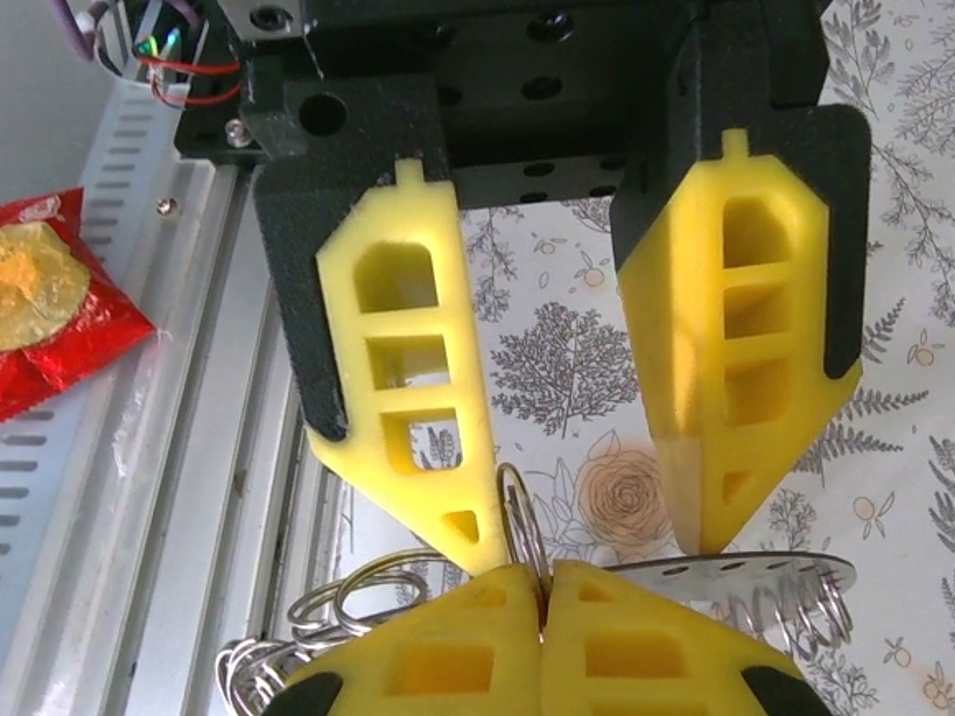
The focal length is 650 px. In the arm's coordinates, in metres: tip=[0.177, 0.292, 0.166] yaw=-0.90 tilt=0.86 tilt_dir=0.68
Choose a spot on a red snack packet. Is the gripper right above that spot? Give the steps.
Red snack packet: pixel (107, 326)
Where the gripper would land: (538, 622)
Offset right in the picture ≈ -0.179 m
Offset up in the picture ≈ 0.115 m
Picture right, in the arm's axes = (cos(yaw), sin(yaw)) = (cos(-0.90), sin(-0.90)) = (0.622, -0.783)
Picture up, in the arm's axes = (-sin(yaw), cos(yaw)) = (0.783, 0.622)
Move = offset right × picture right + offset up × picture up = -0.179 × (0.622, -0.783) + 0.115 × (0.783, 0.622) = (-0.021, 0.212) m
Target = tip + move = (0.177, 0.292) + (-0.021, 0.212) = (0.156, 0.504) m
Distance to move = √((-0.021)² + 0.212²) = 0.213 m
Lined up (within 0.02 m)? 0.213 ≥ 0.02, so no
